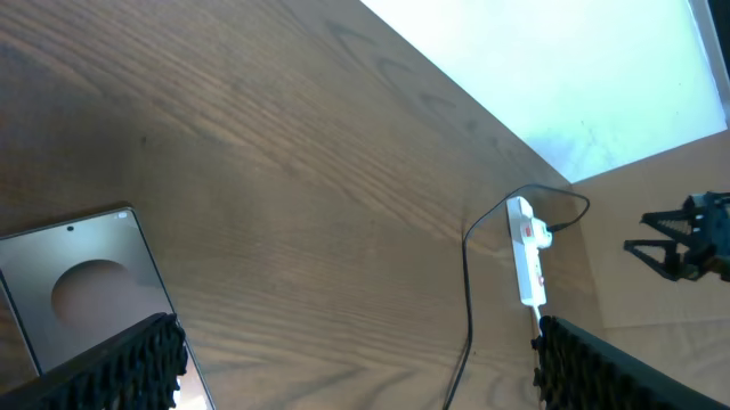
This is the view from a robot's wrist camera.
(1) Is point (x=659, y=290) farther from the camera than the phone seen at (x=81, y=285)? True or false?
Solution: True
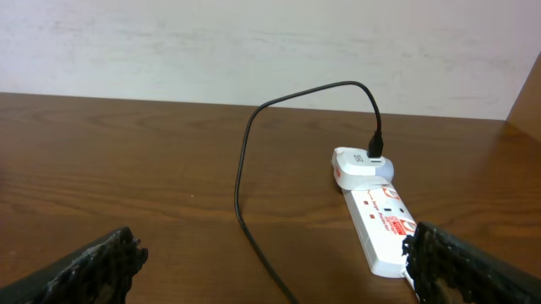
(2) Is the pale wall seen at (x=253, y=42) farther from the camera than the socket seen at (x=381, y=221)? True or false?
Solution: True
